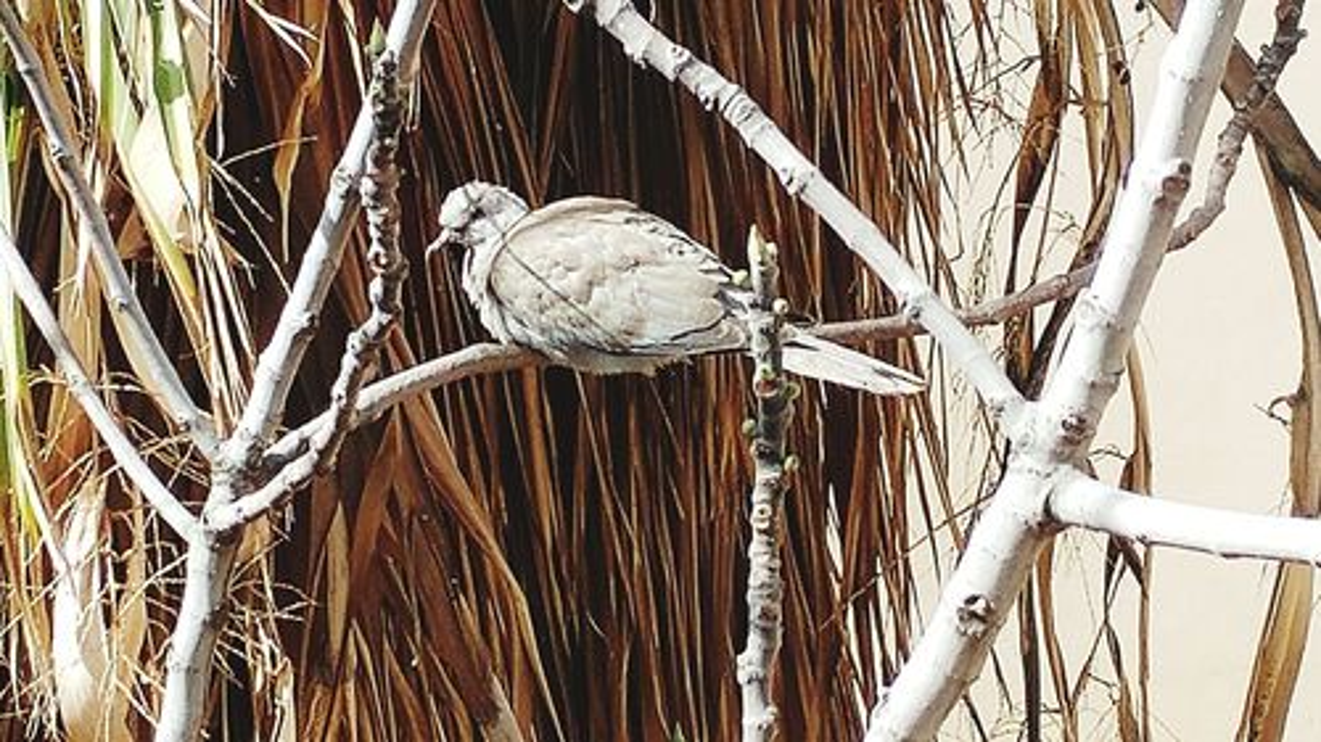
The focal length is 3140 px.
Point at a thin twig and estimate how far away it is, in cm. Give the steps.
Location: (376, 260)
Edges: (323, 471), (392, 54)
Apparent span = sqrt((392 - 323)^2 + (471 - 54)^2) = 423 px
Real span: about 25.0 cm
Distance from the camera = focal length * real span / apparent span = 3140 * 25.0 / 423 = 185.6 cm
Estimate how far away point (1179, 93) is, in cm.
173.5
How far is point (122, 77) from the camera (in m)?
2.29
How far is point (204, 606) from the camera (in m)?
2.02
